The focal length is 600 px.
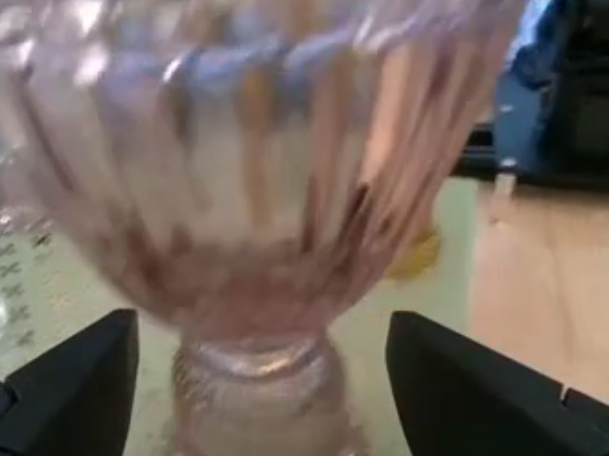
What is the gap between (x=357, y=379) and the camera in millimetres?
131

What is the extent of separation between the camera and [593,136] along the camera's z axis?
0.463 metres

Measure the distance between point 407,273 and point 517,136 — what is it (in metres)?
0.374

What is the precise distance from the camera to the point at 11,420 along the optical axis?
60mm

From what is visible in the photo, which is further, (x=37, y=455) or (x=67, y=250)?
(x=67, y=250)

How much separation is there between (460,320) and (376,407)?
0.116 ft

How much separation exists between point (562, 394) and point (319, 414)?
4.0cm

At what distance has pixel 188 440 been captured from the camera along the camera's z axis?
103 millimetres

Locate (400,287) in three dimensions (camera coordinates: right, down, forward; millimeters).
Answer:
(23, 15, 158)

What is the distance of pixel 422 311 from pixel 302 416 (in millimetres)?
57

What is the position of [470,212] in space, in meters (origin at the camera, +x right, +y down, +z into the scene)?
(0.049, -0.005, 0.192)

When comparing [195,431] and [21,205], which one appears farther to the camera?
[21,205]

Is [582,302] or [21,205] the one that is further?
[582,302]

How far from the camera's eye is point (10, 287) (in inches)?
6.07

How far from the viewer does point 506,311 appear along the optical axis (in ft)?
1.177

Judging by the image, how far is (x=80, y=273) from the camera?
16.0cm

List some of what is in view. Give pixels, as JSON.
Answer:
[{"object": "pink glass holder", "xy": [238, 155]}]

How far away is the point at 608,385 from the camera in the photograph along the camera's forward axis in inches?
12.36
